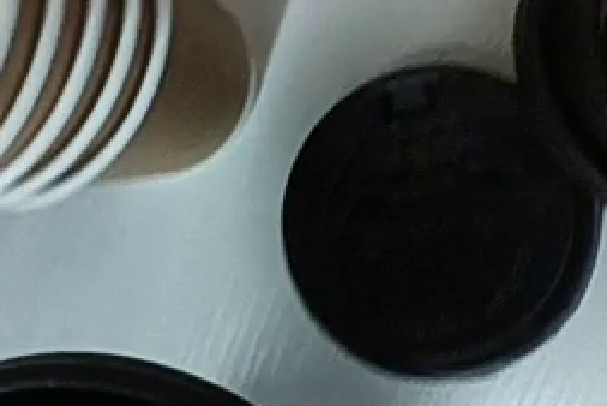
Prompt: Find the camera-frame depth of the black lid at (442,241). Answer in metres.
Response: 0.220

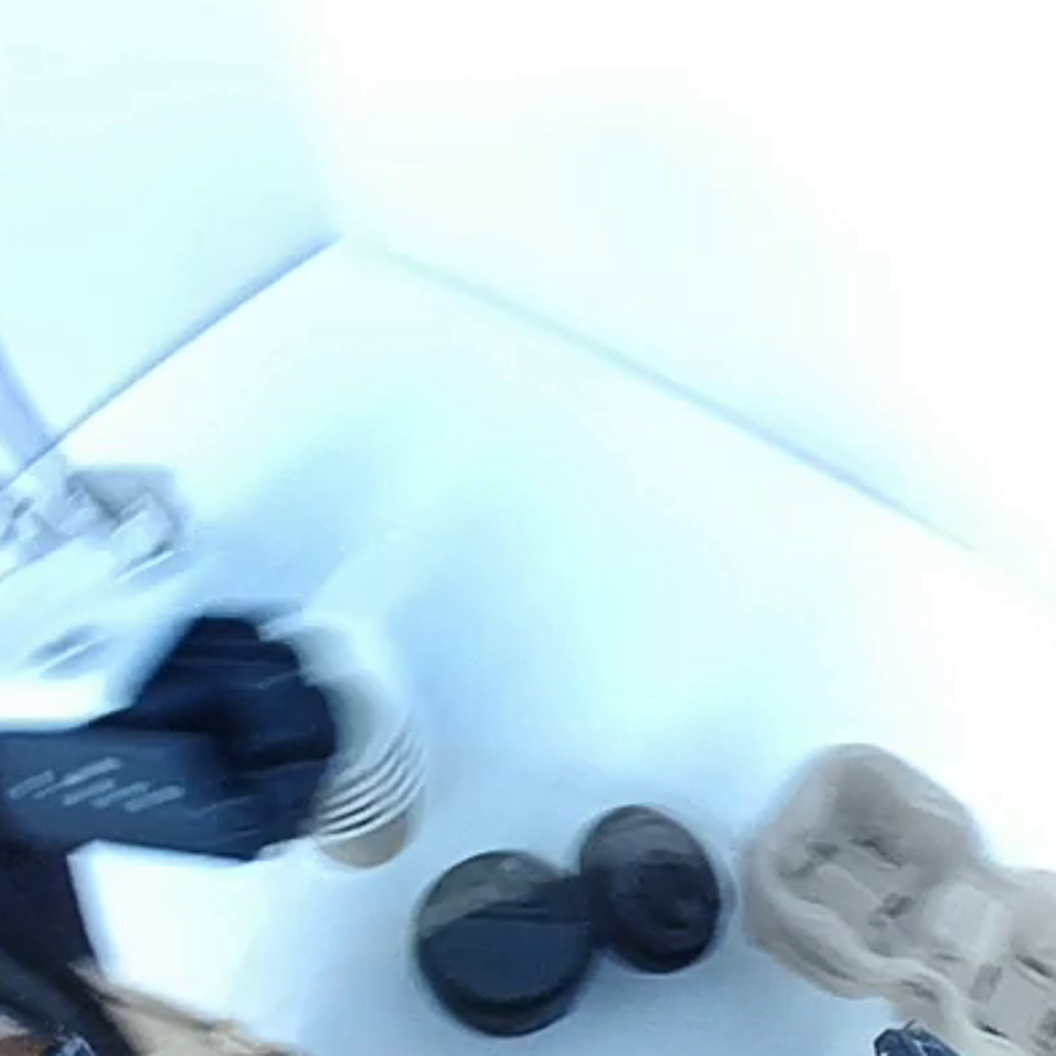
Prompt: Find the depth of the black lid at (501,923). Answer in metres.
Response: 0.430

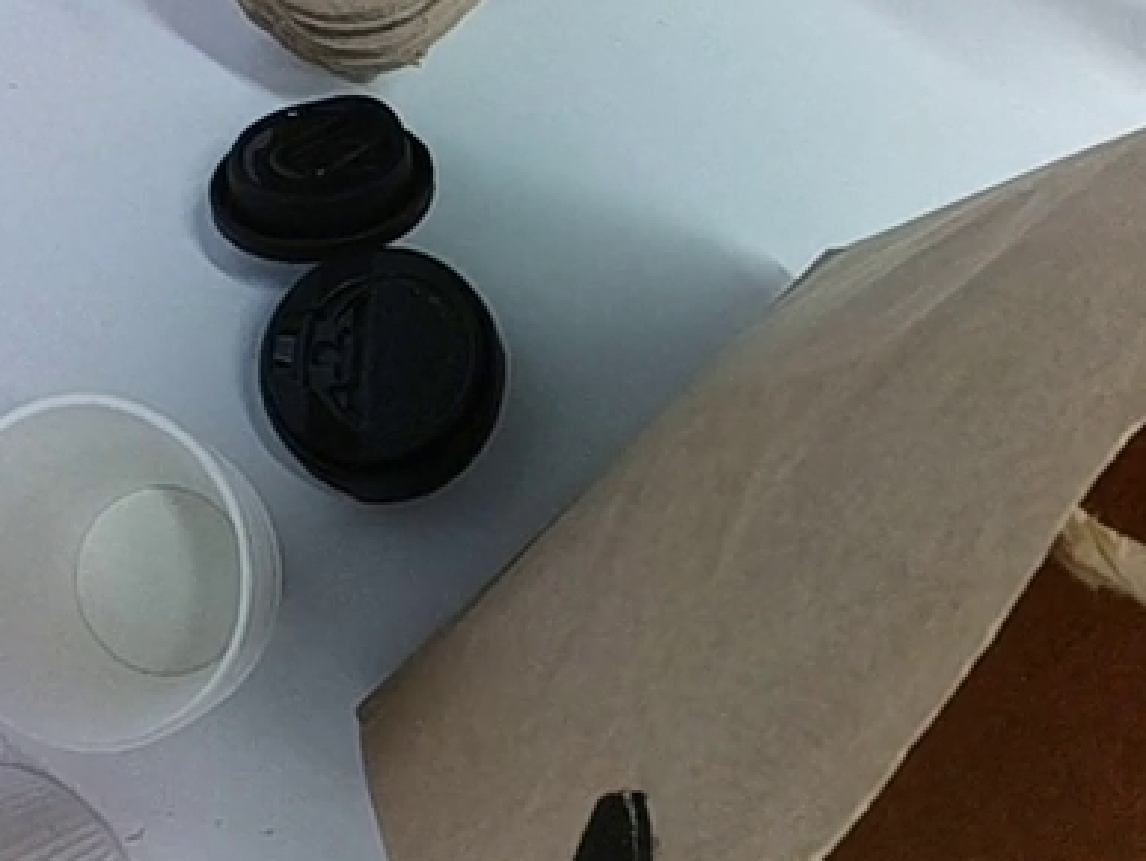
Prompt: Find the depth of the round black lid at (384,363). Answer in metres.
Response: 0.349

